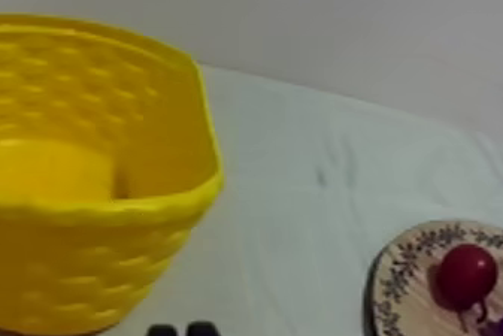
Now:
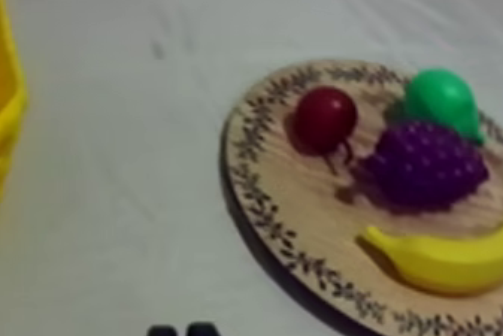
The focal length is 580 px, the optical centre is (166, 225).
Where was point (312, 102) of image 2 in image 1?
[459, 257]
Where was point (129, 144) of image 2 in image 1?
[283, 257]
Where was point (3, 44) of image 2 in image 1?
[204, 125]
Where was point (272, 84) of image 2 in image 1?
[422, 234]
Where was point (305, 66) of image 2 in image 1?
[453, 223]
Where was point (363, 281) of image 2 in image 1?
out of view
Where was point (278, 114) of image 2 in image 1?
[423, 263]
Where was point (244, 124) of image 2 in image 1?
[392, 265]
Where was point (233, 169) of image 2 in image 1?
[377, 305]
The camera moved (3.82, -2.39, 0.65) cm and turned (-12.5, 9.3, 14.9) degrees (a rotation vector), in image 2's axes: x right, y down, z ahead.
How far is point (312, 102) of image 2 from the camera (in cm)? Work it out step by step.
In image 1: (459, 257)
Lens distortion: too large to triangulate
Depth ≈ 43.8 cm
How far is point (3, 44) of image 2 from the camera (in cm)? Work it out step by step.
In image 1: (204, 125)
Lens distortion: too large to triangulate
Depth ≈ 32.0 cm
